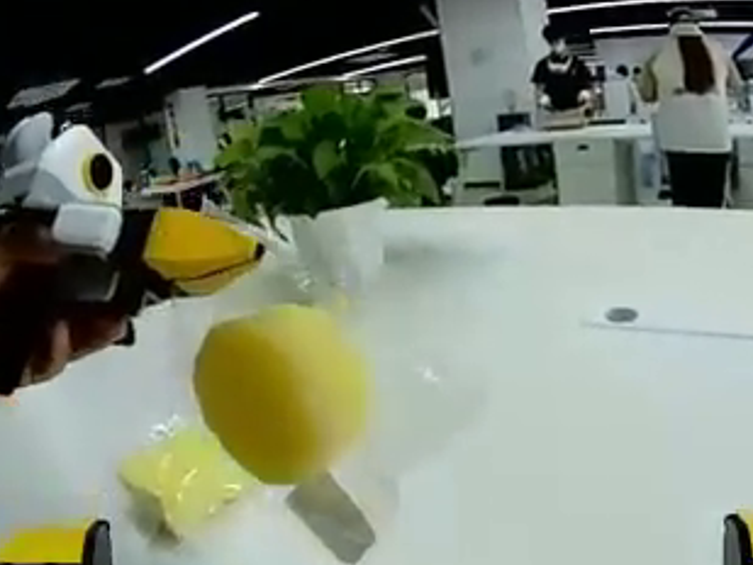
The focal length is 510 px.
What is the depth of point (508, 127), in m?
5.045
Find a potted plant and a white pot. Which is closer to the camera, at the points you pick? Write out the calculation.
Potted plant: pixel (325, 164), depth ≈ 67.9 cm
White pot: pixel (335, 242), depth ≈ 78.2 cm
Compare the depths: 67.9 < 78.2
Answer: potted plant
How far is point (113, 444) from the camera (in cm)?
45.5
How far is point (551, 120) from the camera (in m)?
3.738
